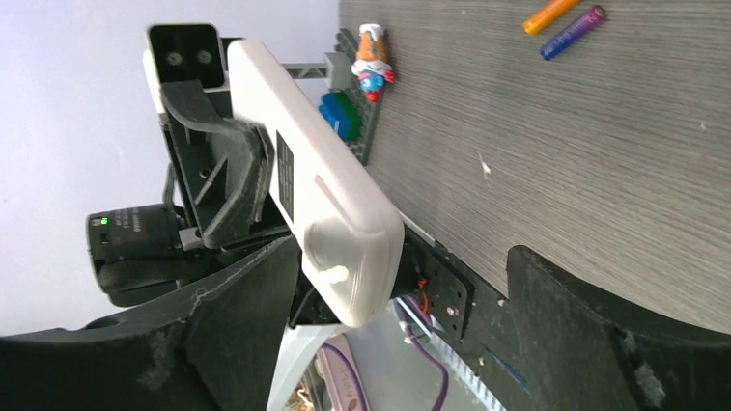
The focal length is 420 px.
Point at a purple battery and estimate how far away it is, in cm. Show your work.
Position in the image: (573, 31)
Edge pixels: (543, 58), (602, 9)
Span in the image = sqrt((602 - 543)^2 + (58 - 9)^2) = 77 px
Real span ≈ 4.3 cm
Distance = focal length * real span / span in the image = 420 * 4.3 / 77 = 23.5 cm
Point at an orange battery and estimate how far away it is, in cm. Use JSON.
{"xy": [553, 8], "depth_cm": 25.1}
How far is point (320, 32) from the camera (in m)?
0.614
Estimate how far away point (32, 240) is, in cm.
54.7
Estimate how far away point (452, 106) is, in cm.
37.1
